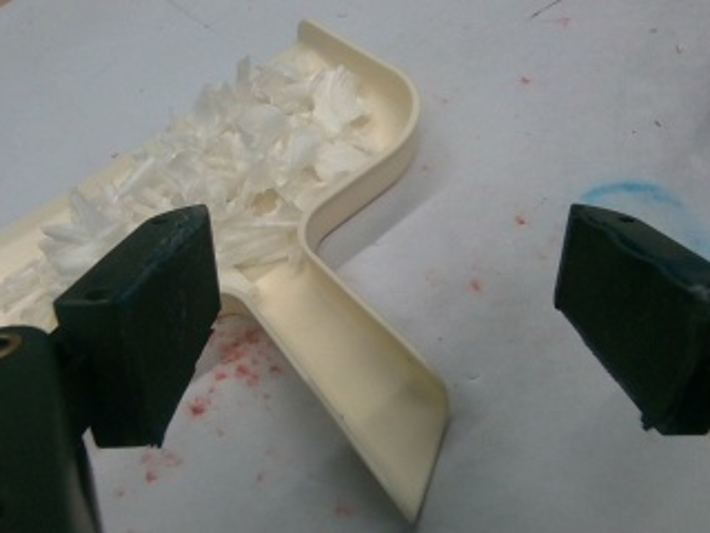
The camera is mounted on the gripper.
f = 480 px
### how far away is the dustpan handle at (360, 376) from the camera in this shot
Approx. 14.2 cm

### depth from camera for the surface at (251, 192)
Approx. 16.6 cm

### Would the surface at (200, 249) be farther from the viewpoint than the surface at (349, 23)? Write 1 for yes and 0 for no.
0

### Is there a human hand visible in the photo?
No, there is not.

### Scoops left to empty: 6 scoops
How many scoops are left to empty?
6 scoops.

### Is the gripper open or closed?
Open.

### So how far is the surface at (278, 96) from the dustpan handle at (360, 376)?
Approx. 11.4 cm

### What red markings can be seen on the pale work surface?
Scattered red specks and smudges.

